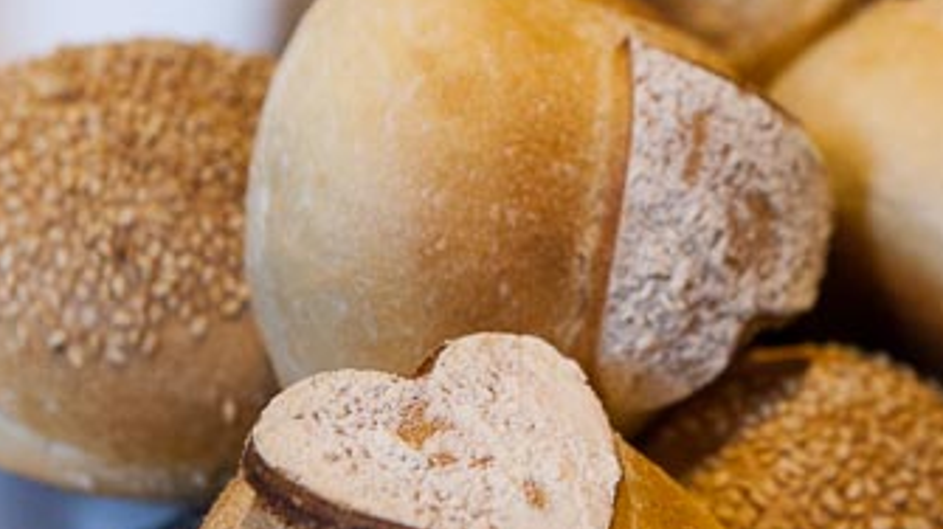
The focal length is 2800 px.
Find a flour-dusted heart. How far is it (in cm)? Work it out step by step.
Pixel: (705, 229)
Edges: (671, 403), (733, 80)
Apparent size = √((733 − 671)² + (403 − 80)²) = 329 px
Actual size ≈ 4.9 cm
Distance = focal length × actual size / apparent size = 2800 × 4.9 / 329 = 41.7 cm
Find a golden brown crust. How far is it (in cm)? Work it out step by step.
Pixel: (496, 173)
Edges: (260, 139), (823, 223)
Apparent size = √((823 − 260)² + (223 − 139)²) = 569 px
Actual size ≈ 8.3 cm
Distance = focal length × actual size / apparent size = 2800 × 8.3 / 569 = 40.8 cm
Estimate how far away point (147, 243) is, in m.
0.442
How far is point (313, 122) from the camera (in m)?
0.408
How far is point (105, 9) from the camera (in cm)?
52.4
